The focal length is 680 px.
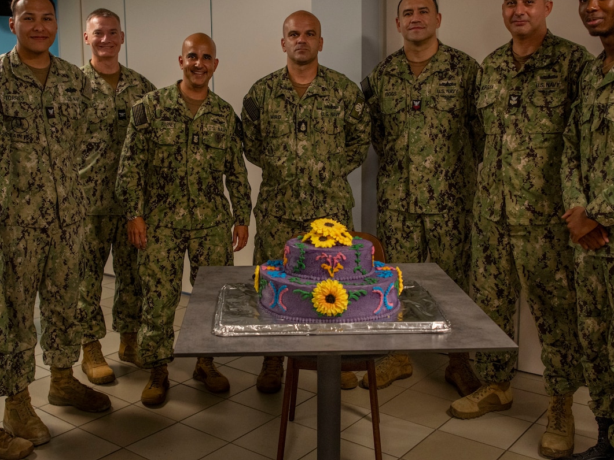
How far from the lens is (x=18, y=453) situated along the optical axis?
3170mm

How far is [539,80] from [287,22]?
53.2 inches

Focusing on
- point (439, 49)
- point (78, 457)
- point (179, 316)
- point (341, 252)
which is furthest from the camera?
point (179, 316)

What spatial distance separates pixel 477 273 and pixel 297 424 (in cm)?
122

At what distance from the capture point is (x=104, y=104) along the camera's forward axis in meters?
4.04

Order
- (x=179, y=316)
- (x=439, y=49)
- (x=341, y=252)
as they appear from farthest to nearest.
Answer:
(x=179, y=316), (x=439, y=49), (x=341, y=252)

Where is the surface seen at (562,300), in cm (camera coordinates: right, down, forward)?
(121, 33, 329)

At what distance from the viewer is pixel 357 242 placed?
2.59m

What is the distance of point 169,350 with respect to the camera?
380 centimetres

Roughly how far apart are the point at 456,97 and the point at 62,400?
9.01 ft

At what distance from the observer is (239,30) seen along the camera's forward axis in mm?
5273

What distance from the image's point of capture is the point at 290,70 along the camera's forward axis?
3.84 meters

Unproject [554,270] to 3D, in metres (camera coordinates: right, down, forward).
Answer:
(1.17, 0.19, 3.28)

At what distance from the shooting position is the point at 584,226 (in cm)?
285

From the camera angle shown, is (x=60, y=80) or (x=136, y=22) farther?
(x=136, y=22)

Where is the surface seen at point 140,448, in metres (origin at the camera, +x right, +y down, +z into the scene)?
(-0.81, 1.06, 3.28)

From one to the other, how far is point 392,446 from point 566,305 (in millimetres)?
1071

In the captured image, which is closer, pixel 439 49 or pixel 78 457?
pixel 78 457

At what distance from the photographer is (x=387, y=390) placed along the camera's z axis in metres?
3.98

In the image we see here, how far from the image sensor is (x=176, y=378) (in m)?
4.16

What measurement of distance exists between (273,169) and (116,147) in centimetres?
104

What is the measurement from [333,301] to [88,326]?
2.34m
